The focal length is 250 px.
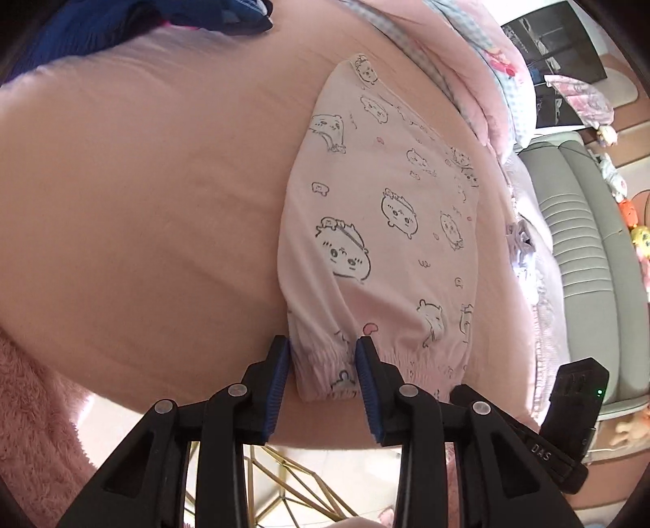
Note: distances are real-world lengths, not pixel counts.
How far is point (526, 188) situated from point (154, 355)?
1177 millimetres

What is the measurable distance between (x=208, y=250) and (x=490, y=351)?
1.073 feet

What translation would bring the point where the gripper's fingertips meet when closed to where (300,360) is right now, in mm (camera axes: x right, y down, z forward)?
(-10, 5, -15)

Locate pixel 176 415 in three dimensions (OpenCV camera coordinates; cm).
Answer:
(-4.6, 4.3, 6.0)

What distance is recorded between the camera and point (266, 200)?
12.9 centimetres

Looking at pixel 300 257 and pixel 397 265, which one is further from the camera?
pixel 397 265

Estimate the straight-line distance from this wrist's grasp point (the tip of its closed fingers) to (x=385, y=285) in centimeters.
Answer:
5.6

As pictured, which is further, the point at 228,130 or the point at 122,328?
the point at 228,130

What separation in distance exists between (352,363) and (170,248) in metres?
0.103

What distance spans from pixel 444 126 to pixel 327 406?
0.486 m

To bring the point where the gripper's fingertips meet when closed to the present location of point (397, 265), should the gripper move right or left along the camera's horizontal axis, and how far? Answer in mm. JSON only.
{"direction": "right", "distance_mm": 52}

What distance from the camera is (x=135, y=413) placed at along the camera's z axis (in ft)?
0.236

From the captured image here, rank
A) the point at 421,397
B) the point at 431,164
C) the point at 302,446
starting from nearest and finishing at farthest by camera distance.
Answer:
the point at 421,397, the point at 302,446, the point at 431,164

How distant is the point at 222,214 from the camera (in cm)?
11.4

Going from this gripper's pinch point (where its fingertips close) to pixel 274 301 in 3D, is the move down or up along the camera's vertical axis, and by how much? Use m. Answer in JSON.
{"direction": "up", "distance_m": 0.023}

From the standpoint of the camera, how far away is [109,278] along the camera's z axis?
3.07 inches

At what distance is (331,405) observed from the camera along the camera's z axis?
4.95 inches

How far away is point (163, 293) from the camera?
92mm

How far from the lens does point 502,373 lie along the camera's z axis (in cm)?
28.0

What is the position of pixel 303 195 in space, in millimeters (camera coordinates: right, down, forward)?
(-11, -47, 139)

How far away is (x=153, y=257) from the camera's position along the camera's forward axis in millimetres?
92

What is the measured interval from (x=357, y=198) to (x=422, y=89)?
44.5cm

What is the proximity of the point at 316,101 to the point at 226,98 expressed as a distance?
0.080m

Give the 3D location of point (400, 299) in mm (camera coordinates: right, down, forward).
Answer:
(52, 14, 160)

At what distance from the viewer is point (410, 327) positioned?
0.527 feet

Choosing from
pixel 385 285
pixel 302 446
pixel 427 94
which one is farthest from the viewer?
pixel 427 94
